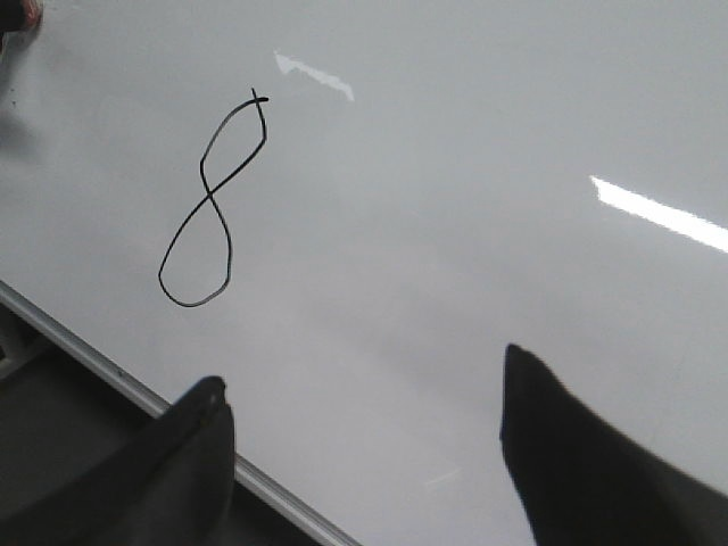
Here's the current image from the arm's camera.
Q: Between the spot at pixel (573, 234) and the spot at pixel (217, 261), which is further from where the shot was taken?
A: The spot at pixel (217, 261).
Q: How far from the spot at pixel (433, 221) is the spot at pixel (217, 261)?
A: About 17.2 cm.
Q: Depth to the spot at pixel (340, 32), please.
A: Roughly 37.9 cm from the viewpoint.
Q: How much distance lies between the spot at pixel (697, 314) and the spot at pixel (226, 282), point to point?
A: Around 30.6 cm.
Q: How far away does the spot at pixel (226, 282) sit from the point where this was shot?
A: That's 42.4 cm.
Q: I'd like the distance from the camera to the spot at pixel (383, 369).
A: Looks like 37.4 cm.
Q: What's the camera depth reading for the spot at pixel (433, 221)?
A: Depth: 35.6 cm.
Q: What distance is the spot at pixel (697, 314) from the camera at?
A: It's roughly 29.8 cm from the lens.
